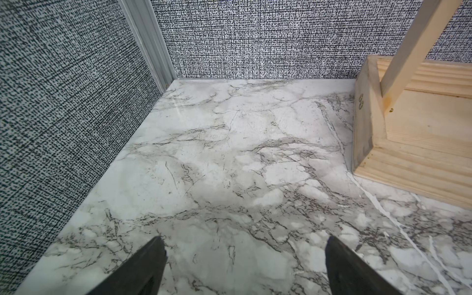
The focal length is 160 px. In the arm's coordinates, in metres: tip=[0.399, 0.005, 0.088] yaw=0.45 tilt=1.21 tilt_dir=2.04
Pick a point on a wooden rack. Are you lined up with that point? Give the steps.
Wooden rack: pixel (412, 151)
Spot straight below the gripper: (246, 269)
Error right in the picture ≈ 0.173 m
Error up in the picture ≈ 0.086 m
Picture right, in the arm's axes = (cos(yaw), sin(yaw)) = (cos(0.45), sin(0.45)) = (0.900, 0.435)
Picture up, in the arm's axes = (-sin(yaw), cos(yaw)) = (-0.435, 0.900)
Move = error right × picture right + error up × picture up = 0.173 × (0.900, 0.435) + 0.086 × (-0.435, 0.900) = (0.118, 0.153) m
Goal = tip + move = (0.399, 0.005) + (0.118, 0.153) = (0.517, 0.158) m
Distance to move = √(0.118² + 0.153²) = 0.193 m
Lined up (within 0.02 m)? 0.193 ≥ 0.02, so no
